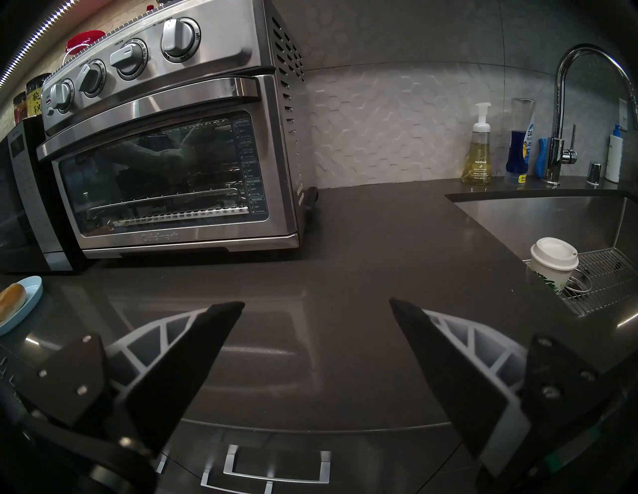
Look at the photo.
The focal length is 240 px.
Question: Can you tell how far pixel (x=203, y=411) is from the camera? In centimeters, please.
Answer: 16.8 centimeters

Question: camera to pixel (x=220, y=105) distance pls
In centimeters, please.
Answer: 23.6 centimeters

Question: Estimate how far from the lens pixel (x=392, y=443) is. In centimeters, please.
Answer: 13.9 centimeters

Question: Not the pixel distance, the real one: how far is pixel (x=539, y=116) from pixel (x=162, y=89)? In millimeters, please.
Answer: 859 millimeters

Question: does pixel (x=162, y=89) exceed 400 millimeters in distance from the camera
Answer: No

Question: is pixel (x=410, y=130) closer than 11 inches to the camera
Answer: No

